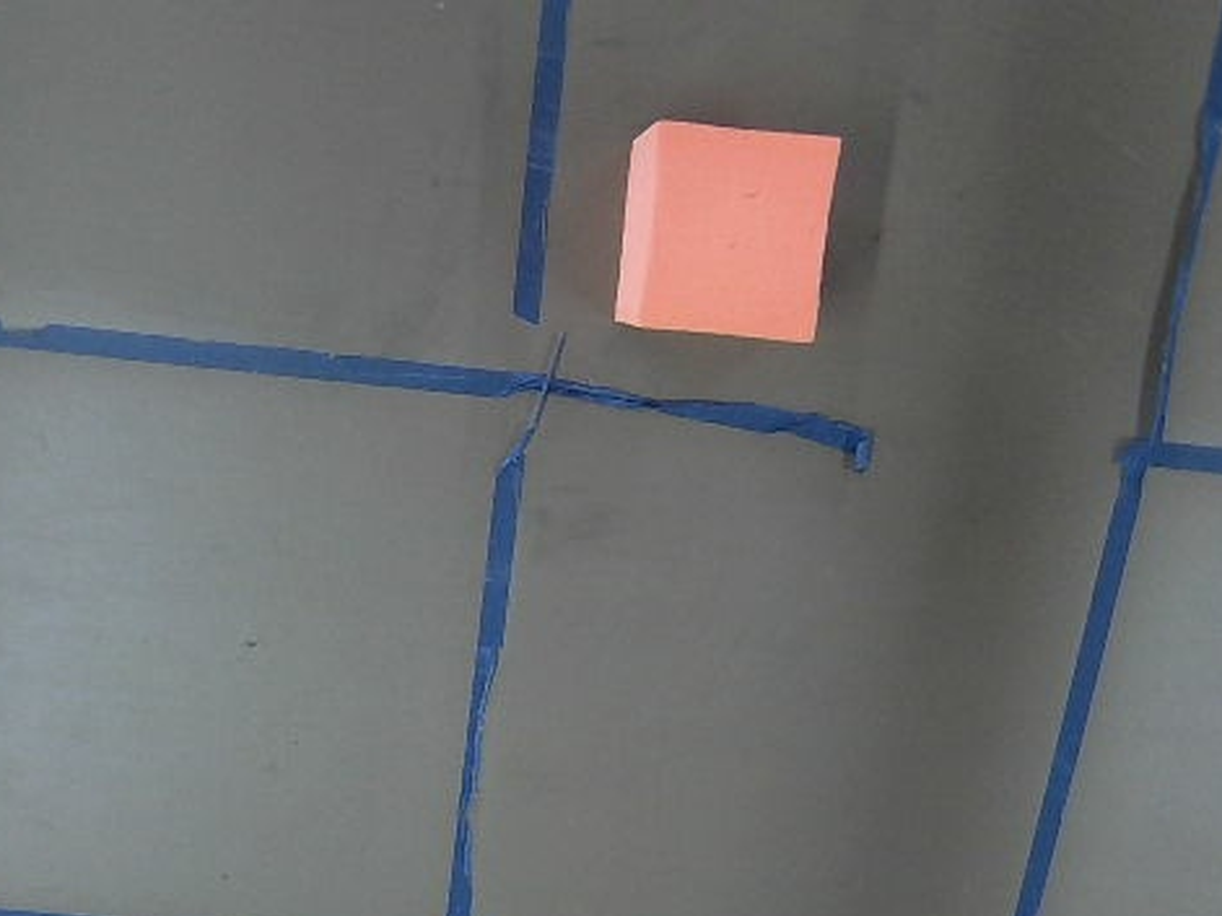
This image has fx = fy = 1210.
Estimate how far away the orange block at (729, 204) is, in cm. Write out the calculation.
Real size ≈ 6.1 cm
Opposite edges: (717, 334), (737, 130)
Size in the image = √((737 − 717)² + (334 − 130)²) = 205 px
Depth = focal length × real size / size in the image = 1210 × 6.1 / 205 = 36.0 cm
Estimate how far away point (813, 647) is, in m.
0.47
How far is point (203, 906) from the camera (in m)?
0.50
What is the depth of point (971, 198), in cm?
43.0
